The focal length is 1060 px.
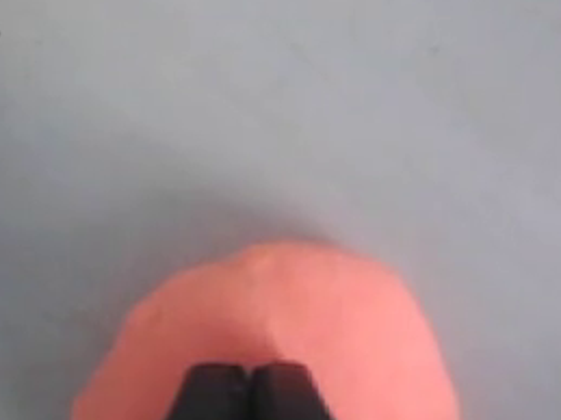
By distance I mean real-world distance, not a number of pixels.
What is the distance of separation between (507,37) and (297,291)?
47mm

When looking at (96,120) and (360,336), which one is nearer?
(360,336)

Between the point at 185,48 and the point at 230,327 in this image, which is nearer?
the point at 230,327

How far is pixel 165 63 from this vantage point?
0.150 m

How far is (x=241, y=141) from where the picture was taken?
0.485 feet

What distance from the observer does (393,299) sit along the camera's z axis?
0.443 ft

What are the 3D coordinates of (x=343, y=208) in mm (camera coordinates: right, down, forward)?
(8, 0, 145)

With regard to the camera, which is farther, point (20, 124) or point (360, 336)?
point (20, 124)

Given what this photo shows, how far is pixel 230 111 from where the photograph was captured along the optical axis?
5.84 inches

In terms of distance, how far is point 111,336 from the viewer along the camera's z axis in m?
0.146

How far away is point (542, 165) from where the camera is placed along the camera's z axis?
14.4cm

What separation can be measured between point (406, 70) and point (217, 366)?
2.08 inches

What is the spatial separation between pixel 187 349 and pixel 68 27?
5.3 cm

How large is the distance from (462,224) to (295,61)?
32 mm

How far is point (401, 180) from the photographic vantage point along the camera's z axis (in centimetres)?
14.5

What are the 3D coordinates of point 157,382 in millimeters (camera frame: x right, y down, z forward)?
(-15, 21, 130)

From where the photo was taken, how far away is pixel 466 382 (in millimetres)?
141

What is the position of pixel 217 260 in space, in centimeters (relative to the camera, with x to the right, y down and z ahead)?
(-0.8, 0.7, 13.8)

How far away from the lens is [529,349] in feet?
0.462

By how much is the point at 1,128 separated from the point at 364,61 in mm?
53
